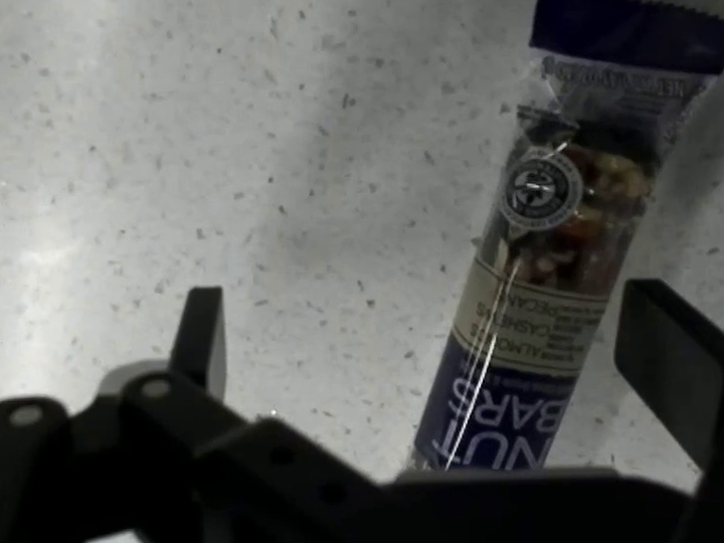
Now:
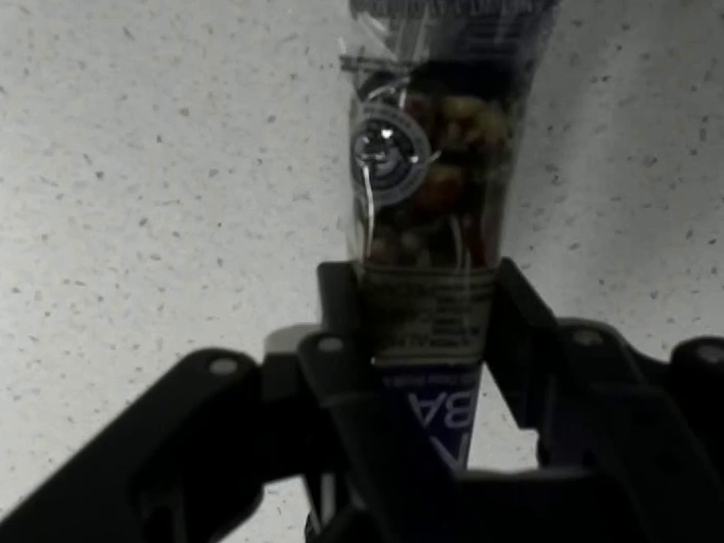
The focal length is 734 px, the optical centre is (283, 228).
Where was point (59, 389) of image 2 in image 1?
hidden
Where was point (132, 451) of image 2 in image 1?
on the gripper
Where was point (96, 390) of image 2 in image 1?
hidden
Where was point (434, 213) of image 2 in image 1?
moved
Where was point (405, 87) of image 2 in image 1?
moved
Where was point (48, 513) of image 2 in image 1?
on the gripper
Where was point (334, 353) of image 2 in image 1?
on the gripper
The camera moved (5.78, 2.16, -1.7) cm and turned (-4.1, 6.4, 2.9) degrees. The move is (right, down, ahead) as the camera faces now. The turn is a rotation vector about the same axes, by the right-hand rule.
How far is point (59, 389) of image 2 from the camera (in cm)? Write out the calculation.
In image 1: hidden, so can't triangulate
Depth by eye ≈ 26.1 cm
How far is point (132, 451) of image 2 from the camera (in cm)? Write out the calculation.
In image 1: it moves with the camera, so can't triangulate
Depth by eye ≈ 9.9 cm
